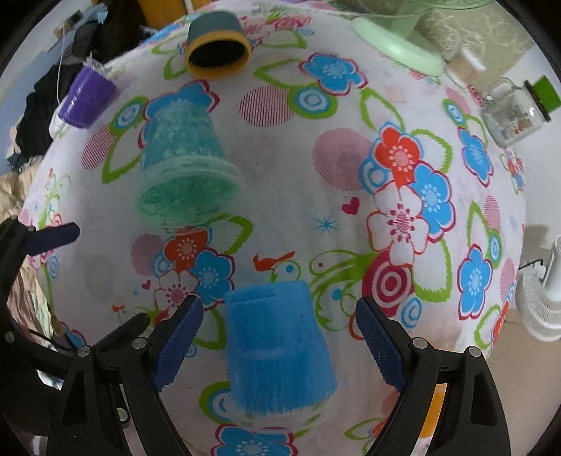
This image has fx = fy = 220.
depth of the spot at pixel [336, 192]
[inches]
about 7in
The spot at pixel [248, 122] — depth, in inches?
about 7in
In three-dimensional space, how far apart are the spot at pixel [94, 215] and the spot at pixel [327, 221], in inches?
about 9in
